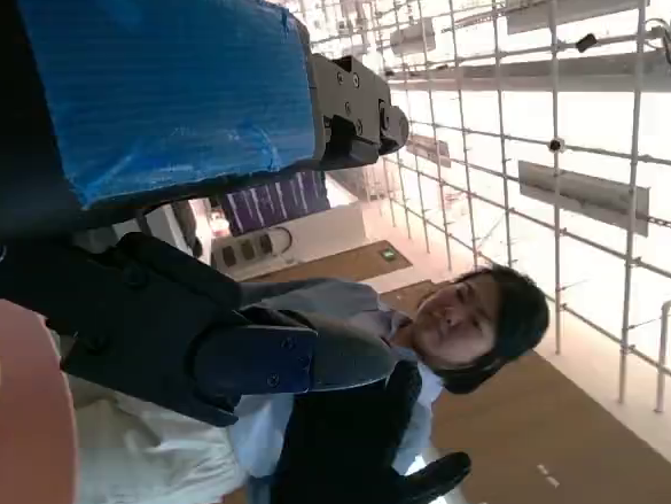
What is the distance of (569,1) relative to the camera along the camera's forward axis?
7.905ft

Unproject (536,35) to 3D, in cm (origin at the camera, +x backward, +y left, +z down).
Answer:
(-271.5, -121.3, -131.0)

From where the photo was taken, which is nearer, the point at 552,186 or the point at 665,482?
the point at 665,482

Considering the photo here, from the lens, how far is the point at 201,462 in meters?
0.659

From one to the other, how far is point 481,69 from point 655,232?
164.2 centimetres

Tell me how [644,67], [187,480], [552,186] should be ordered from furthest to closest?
[552,186], [644,67], [187,480]

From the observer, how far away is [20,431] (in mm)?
291

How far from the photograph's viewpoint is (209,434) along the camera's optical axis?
2.177 feet

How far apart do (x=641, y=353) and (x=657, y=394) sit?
10.34 inches

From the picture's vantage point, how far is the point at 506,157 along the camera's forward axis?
340.0 cm

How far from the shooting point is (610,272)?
9.289 ft

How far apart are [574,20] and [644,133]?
0.714 m

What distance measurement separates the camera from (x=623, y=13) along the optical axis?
7.170 feet

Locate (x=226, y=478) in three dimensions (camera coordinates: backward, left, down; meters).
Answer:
(-0.676, 0.165, 0.343)

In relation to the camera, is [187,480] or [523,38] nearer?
[187,480]

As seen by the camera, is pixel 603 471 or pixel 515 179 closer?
pixel 603 471

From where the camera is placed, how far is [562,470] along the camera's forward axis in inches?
91.18

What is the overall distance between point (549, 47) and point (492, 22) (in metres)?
0.560

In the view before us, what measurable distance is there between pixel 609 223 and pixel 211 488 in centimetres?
278.3

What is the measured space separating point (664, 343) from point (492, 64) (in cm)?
209.2

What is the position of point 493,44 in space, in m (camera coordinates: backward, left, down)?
(-3.105, -1.094, -1.436)

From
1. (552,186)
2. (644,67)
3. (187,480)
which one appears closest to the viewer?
(187,480)

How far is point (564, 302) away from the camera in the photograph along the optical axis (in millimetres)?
3305
